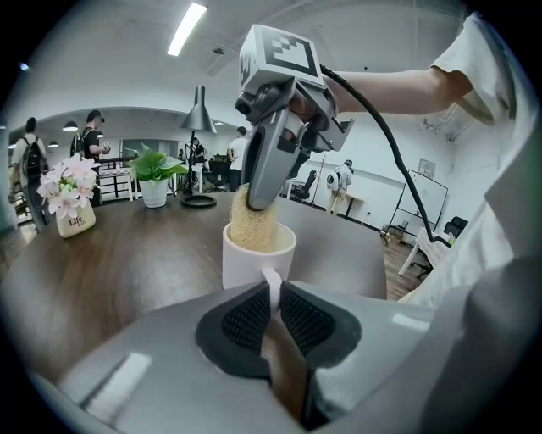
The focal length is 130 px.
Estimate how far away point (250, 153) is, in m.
0.15
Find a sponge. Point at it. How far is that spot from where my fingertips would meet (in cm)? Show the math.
Where the fingertips would meet: pixel (281, 277), depth ~ 11.0 cm
Sponge: pixel (251, 228), depth ~ 14.1 cm
Ahead = object depth - fingertip depth = 14.1 - 11.0 = 3.1 cm
Right of the fingertips ~ -3.2 cm
Down from the fingertips ~ -4.3 cm
Distance = sqrt(ahead**2 + right**2 + down**2) = sqrt(3.1**2 + (-3.2)**2 + (-4.3)**2) = 6.2 cm
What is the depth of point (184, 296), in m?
0.13
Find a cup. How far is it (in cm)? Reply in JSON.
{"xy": [243, 265], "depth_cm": 12.6}
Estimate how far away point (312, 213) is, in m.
0.61
